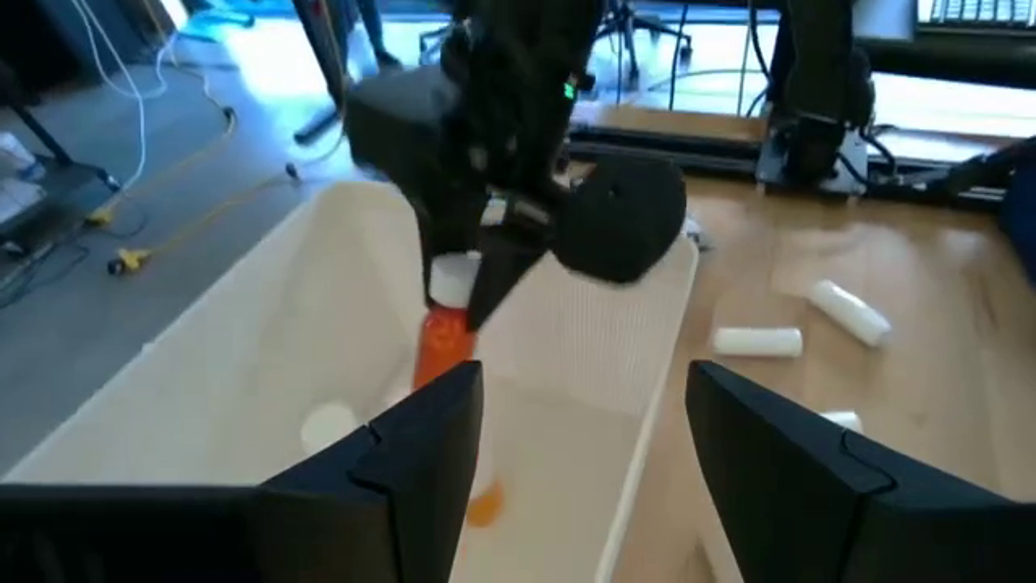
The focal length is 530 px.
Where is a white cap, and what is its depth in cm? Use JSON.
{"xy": [455, 268], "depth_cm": 28.5}
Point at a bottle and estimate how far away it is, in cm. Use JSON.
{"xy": [447, 339], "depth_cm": 30.4}
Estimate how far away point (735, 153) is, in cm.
73.6
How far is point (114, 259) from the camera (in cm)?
216.7
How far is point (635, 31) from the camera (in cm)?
290.2
